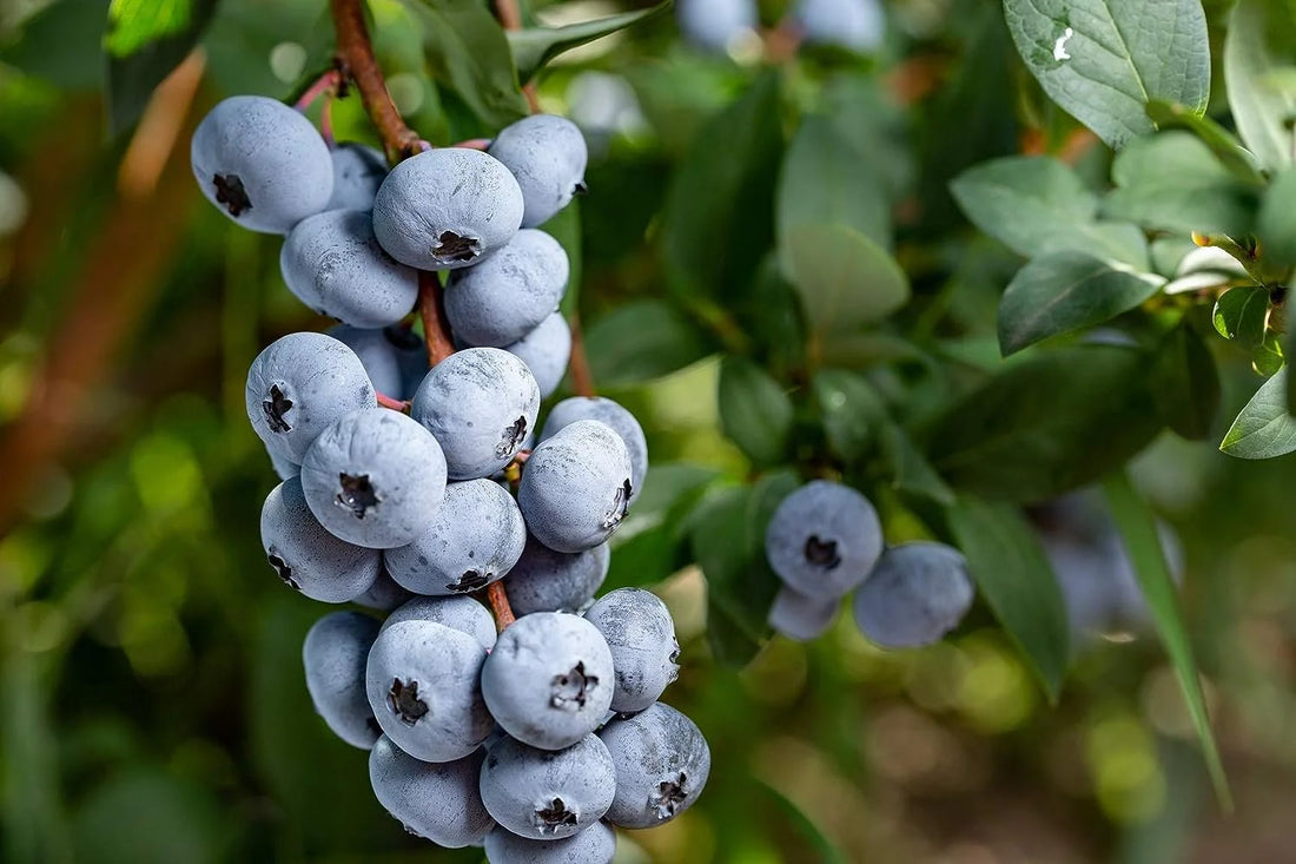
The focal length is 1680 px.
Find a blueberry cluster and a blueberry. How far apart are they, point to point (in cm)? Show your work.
Blueberry cluster: at (456, 490), depth ≈ 16.8 cm
Blueberry: at (445, 209), depth ≈ 16.7 cm
Gap across the image ≈ 2.8 cm
Depth gap = 16.8 - 16.7 = 0.1 cm
Total distance = √(gap across the image² + depth gap²) = √(2.8² + 0.1²) = 2.8 cm
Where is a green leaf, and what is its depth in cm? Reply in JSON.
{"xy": [1165, 609], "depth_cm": 21.8}
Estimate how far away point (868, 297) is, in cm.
23.5
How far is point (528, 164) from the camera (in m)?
0.18
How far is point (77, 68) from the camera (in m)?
0.27
